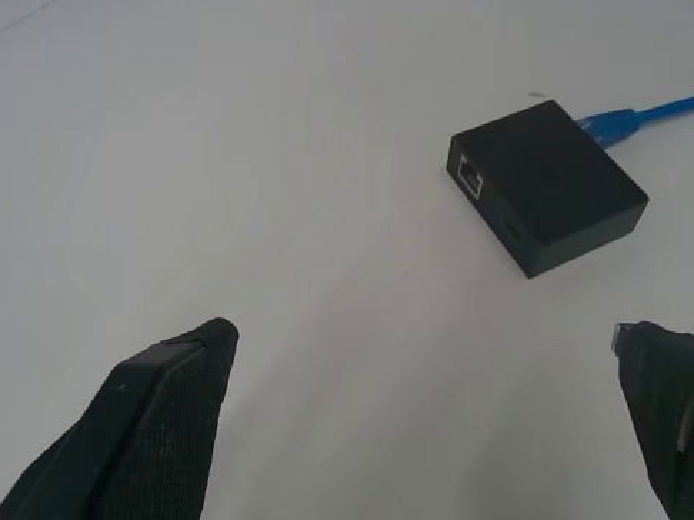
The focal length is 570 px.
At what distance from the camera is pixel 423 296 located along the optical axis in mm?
187

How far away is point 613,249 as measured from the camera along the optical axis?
19.2 centimetres

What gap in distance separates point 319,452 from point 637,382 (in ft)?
0.302

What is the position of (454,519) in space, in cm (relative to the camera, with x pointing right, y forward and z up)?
(2.8, 14.3, -6.8)

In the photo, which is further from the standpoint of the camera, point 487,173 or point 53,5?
point 53,5

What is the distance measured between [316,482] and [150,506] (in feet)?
0.290

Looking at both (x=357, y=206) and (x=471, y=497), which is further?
(x=357, y=206)

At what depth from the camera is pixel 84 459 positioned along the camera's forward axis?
61 millimetres

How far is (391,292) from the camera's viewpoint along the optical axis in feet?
0.619

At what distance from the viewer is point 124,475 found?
0.061m

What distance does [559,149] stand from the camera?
0.195m

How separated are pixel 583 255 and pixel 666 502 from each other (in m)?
0.125

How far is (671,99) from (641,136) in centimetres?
2.4

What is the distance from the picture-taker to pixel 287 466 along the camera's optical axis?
151 mm

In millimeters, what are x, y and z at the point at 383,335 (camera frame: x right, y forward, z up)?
(12, 179, -24)

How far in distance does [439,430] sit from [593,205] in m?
0.089

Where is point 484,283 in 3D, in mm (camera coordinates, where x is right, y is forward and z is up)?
(47, 189, -8)

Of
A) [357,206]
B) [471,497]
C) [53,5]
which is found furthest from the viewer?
[53,5]

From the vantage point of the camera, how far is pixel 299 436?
6.19 inches

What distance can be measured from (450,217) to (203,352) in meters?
0.135

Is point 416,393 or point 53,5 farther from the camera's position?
point 53,5

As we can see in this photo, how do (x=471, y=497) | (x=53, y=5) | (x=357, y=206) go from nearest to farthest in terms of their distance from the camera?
(x=471, y=497), (x=357, y=206), (x=53, y=5)

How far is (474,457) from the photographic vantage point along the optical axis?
0.499ft
